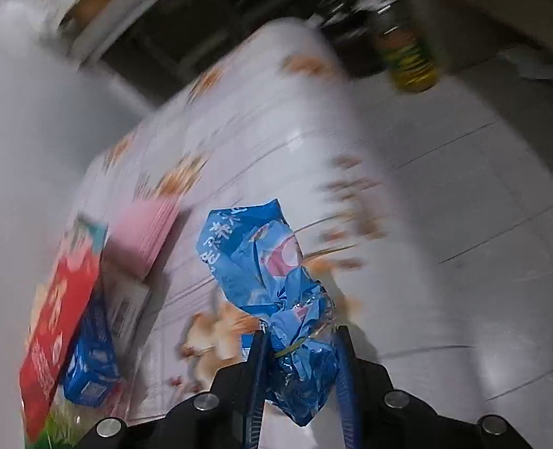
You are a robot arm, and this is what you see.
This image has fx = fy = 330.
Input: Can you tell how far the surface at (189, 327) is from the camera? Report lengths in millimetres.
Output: 235 millimeters
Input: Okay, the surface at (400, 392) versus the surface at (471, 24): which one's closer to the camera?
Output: The surface at (400, 392)
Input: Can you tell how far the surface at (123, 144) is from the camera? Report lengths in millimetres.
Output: 666 millimeters
